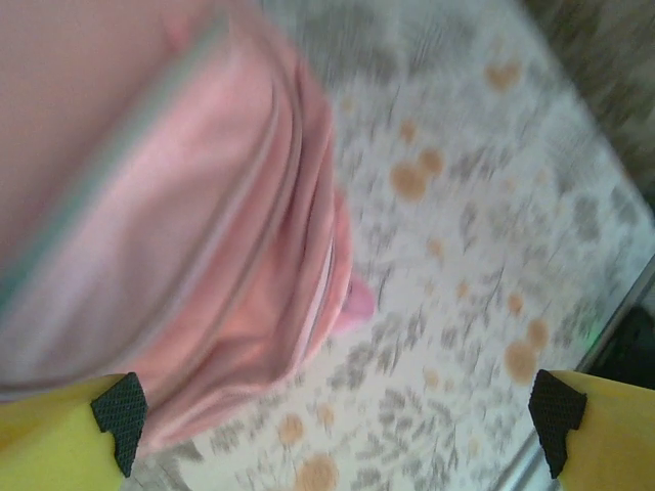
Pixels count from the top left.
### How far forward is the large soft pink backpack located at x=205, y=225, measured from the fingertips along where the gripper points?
Roughly 10.8 centimetres ahead of the tips.

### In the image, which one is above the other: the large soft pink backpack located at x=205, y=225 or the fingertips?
The large soft pink backpack located at x=205, y=225 appears above the fingertips in the image.

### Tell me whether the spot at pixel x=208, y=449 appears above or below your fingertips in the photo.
The spot at pixel x=208, y=449 appears below the fingertips in the photo.

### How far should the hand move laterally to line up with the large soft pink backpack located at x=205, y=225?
Something like 6.3 centimetres to the left.

